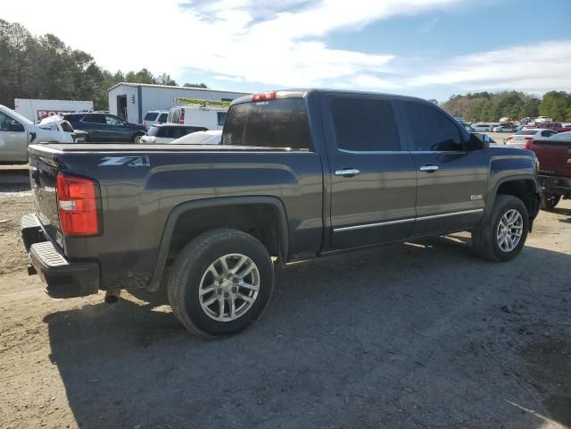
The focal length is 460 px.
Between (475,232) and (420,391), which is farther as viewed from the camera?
(475,232)

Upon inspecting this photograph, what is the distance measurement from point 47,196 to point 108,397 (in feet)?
4.96

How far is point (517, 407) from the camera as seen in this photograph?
2852 mm

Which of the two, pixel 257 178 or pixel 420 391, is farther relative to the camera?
pixel 257 178

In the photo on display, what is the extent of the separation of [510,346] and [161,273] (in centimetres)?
275

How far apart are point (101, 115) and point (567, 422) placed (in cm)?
2200

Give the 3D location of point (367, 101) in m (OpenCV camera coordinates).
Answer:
(0.80, -1.11, 4.56)

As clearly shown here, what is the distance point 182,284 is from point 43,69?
68.6 metres

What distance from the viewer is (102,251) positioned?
3.05 meters

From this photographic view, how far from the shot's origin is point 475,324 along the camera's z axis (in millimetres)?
4016

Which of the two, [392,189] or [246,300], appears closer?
[246,300]

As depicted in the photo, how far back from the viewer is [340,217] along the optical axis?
4148 mm

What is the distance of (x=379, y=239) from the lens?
15.0 feet

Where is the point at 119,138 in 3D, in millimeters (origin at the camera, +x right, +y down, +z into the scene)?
(-7621, -3472, 21391)

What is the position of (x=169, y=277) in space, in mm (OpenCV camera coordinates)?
(-868, 469, 3463)

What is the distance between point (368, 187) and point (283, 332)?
153cm

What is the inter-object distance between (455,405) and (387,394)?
16.0 inches

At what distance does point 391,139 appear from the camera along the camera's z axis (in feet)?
15.2

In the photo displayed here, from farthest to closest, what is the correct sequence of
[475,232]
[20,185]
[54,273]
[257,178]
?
[20,185] → [475,232] → [257,178] → [54,273]

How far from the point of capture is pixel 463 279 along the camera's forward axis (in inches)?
205

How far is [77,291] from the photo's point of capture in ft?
9.94

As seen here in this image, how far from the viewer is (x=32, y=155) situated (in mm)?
3781

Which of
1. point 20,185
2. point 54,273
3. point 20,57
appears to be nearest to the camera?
point 54,273
